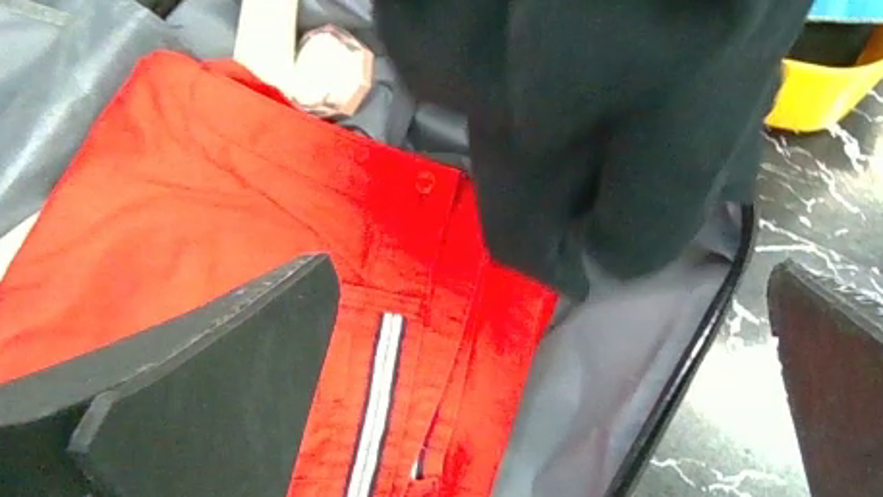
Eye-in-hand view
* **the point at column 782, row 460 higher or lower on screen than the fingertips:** lower
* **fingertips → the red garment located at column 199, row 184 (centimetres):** 38
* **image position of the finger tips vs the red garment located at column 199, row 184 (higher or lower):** lower
